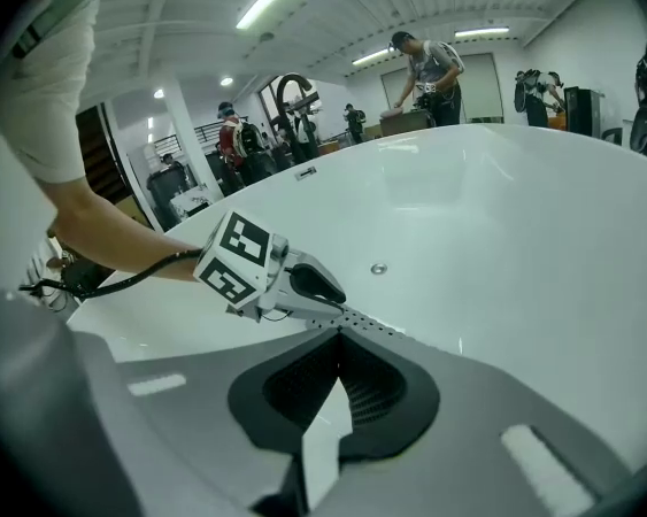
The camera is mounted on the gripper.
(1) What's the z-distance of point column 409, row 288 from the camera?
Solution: 55.2 cm.
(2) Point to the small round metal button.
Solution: column 378, row 268
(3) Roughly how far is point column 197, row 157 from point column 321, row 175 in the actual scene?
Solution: 239.3 cm.
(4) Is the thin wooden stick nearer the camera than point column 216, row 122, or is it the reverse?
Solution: I don't see the thin wooden stick anywhere in the frame.
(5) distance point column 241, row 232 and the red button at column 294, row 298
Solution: I'd need a view that shows the red button, and this one doesn't.
